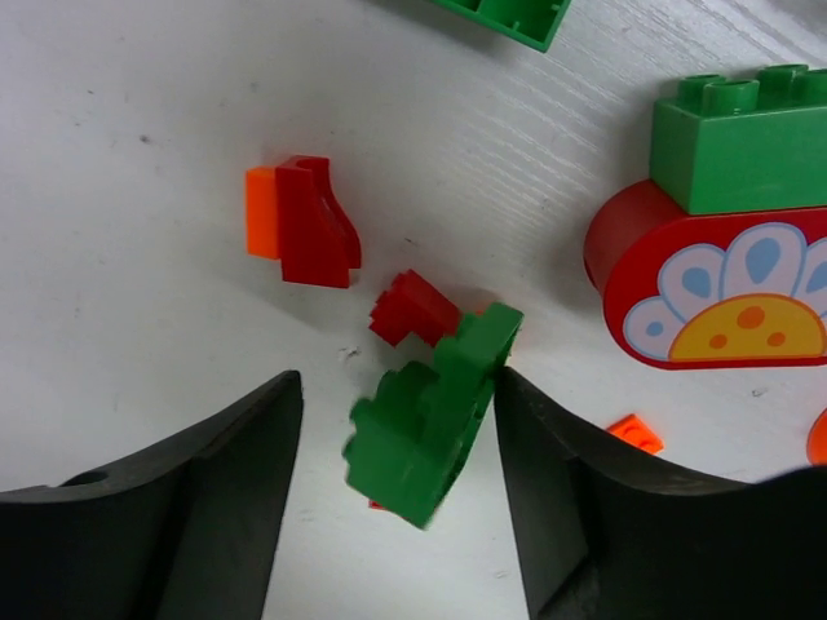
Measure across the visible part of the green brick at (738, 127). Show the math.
Physical size ≈ 2.4 cm
Endpoints: (738, 82), (738, 211)
Size in pixels = 211 - 82 = 129 px
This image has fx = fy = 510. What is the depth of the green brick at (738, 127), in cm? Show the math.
Depth = focal length * physical size / size in pixels = 510 * 2.4 / 129 = 9.5 cm
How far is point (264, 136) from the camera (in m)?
0.139
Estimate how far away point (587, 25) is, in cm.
11.6
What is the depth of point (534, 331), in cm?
15.6
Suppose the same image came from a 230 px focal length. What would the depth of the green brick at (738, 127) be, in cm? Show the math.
Depth = focal length * physical size / size in pixels = 230 * 2.4 / 129 = 4.3 cm
